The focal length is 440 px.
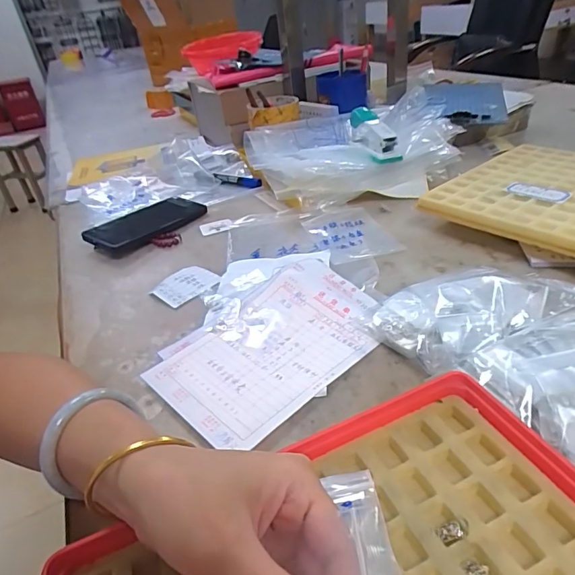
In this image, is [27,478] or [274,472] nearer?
[274,472]

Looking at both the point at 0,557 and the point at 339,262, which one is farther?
the point at 0,557

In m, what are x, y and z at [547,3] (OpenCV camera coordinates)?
(1.104, -1.204, 1.859)

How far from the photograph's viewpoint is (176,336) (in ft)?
1.37

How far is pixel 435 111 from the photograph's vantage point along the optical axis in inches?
24.91

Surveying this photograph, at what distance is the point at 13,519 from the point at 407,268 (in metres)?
1.21

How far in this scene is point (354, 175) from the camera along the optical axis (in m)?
0.59

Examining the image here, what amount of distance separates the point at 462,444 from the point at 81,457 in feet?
0.73

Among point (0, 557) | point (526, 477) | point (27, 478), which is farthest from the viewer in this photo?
point (27, 478)

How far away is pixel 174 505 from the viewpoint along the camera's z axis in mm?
186

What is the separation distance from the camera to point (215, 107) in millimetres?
875

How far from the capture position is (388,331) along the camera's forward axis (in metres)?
0.37

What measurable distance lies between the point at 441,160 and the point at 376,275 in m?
0.29

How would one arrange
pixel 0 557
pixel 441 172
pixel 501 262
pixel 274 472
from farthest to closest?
pixel 0 557, pixel 441 172, pixel 501 262, pixel 274 472

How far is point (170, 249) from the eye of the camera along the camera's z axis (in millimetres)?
581

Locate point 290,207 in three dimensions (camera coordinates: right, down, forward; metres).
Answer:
(0.004, -0.113, 0.613)

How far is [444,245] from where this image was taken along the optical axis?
19.78 inches

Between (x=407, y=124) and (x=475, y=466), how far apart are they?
517 millimetres

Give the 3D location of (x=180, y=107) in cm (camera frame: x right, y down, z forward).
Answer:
(-32.6, -54.7, 133.1)

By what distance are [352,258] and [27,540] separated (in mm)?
1117

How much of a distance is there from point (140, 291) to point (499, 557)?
16.52 inches

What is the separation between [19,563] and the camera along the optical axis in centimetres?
103.3

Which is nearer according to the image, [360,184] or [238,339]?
[238,339]
